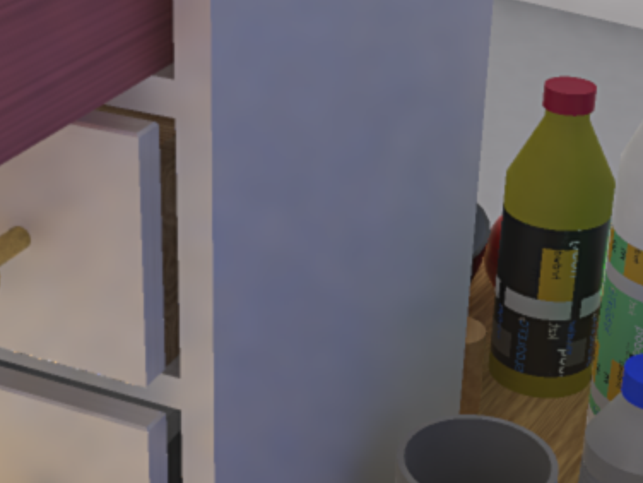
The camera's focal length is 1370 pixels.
Find out if the point at (392, 458) is farther than 44 centimeters from the camera
Write 1 for yes and 0 for no. 1
How far is the point at (296, 96) away from the point at (132, 341)? Measure in cm. ~9.8 centimeters
Tell me: the point at (589, 331) or the point at (359, 214), which is nearer the camera? the point at (359, 214)
How far away does the point at (296, 96) sit from the point where this was shot? Measure in cm. ~45.5 centimeters
Which is the far one, the point at (606, 331) or the point at (132, 341)? the point at (606, 331)
